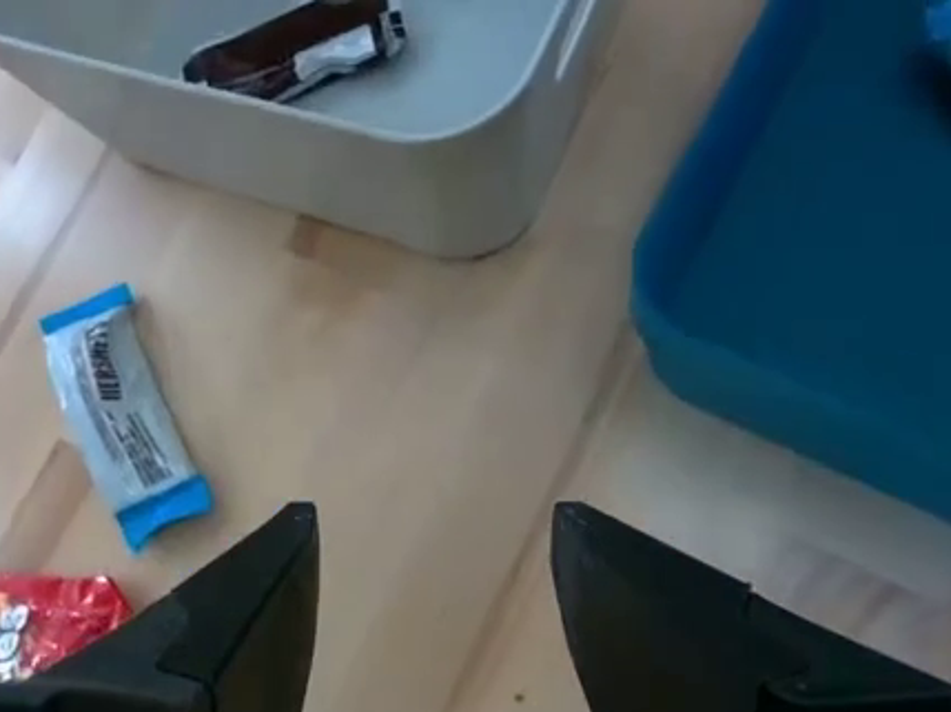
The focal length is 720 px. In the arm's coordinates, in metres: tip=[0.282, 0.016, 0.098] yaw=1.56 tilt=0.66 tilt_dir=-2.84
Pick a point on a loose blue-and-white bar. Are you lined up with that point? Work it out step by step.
Loose blue-and-white bar: at (125, 446)
Going straight down, the gripper lands at: (493, 569)
Error right in the image ≈ -0.115 m
Error up in the image ≈ 0.040 m
Image right, in the arm's axes = (cos(yaw), sin(yaw)) = (cos(1.56), sin(1.56)) = (0.011, 1.000)
Image up, in the arm's axes = (-sin(yaw), cos(yaw)) = (-1.000, 0.011)
Move = error right × image right + error up × image up = -0.115 × (0.011, 1.000) + 0.040 × (-1.000, 0.011) = (-0.041, -0.115) m
New position = tip + move = (0.282, 0.016) + (-0.041, -0.115) = (0.241, -0.099) m
Distance to move = √((-0.041)² + (-0.115)²) = 0.122 m
Lined up (within 0.02 m)? 0.122 ≥ 0.02, so no
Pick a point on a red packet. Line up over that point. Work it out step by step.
Red packet: at (38, 622)
Going straight down, the gripper lands at: (493, 569)
Error right in the image ≈ -0.148 m
Error up in the image ≈ -0.016 m
Image right, in the arm's axes = (cos(yaw), sin(yaw)) = (cos(1.56), sin(1.56)) = (0.011, 1.000)
Image up, in the arm's axes = (-sin(yaw), cos(yaw)) = (-1.000, 0.011)
Move = error right × image right + error up × image up = -0.148 × (0.011, 1.000) + (-0.016) × (-1.000, 0.011) = (0.014, -0.148) m
New position = tip + move = (0.282, 0.016) + (0.014, -0.148) = (0.296, -0.132) m
Distance to move = √(0.014² + (-0.148)²) = 0.149 m
Lined up to begin with (within 0.02 m)? 0.149 ≥ 0.02, so no
